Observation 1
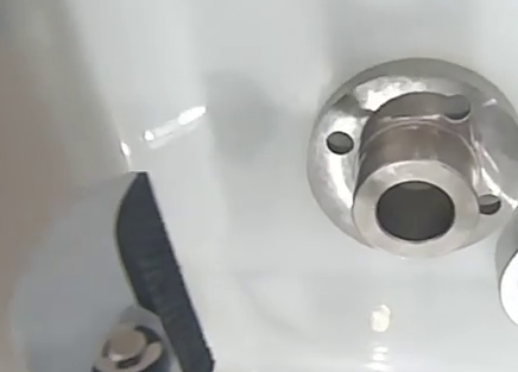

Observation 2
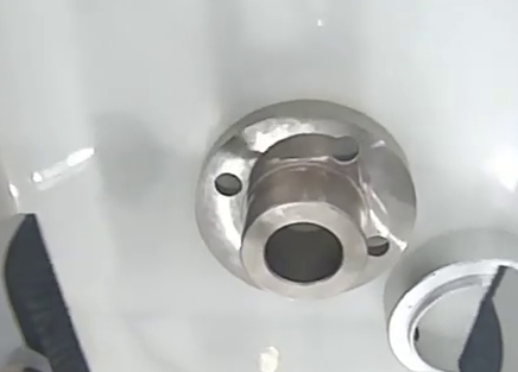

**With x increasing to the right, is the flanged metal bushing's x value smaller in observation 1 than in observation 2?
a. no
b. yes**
a

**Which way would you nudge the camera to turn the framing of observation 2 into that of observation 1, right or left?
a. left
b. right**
a

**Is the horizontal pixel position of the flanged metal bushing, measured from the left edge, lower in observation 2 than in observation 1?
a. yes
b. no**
a

